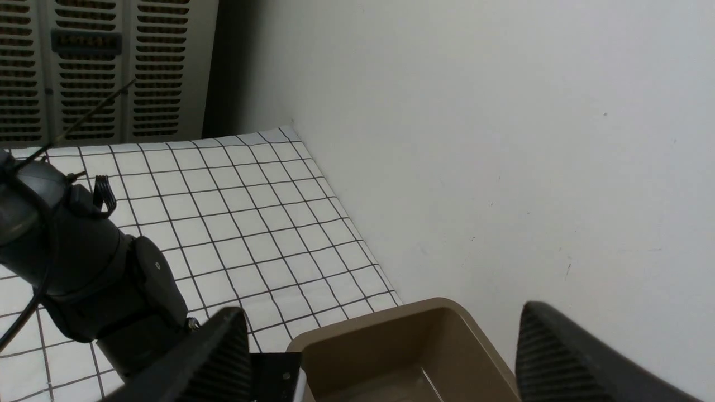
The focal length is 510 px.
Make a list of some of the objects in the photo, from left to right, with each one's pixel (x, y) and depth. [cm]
beige louvered crate: [59, 59]; 78.3 cm
brown plastic bin: [432, 350]; 61.7 cm

